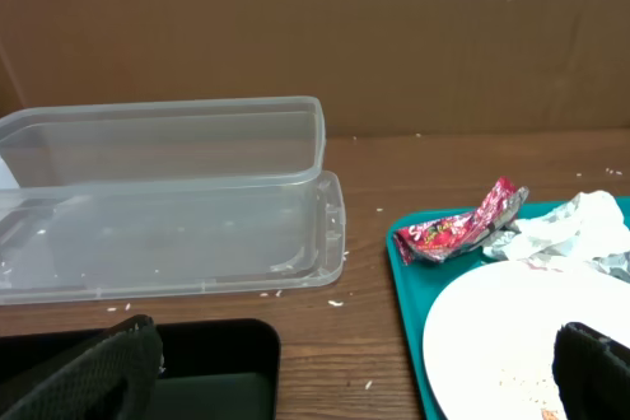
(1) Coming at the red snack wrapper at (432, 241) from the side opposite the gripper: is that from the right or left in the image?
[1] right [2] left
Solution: [1] right
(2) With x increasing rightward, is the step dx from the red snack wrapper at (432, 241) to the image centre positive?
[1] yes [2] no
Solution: [2] no
